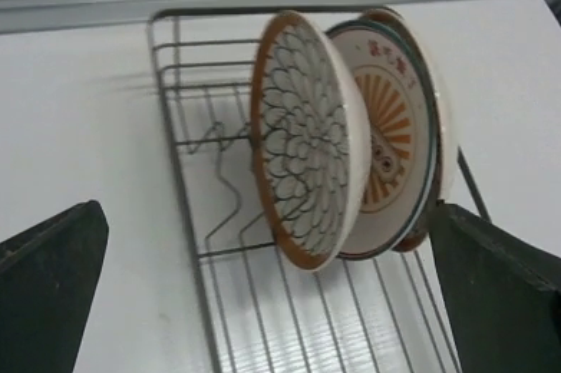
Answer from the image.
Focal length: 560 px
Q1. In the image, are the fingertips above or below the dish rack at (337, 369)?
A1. above

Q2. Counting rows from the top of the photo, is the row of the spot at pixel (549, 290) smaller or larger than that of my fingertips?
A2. larger

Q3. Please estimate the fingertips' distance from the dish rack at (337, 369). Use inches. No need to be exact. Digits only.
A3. 15

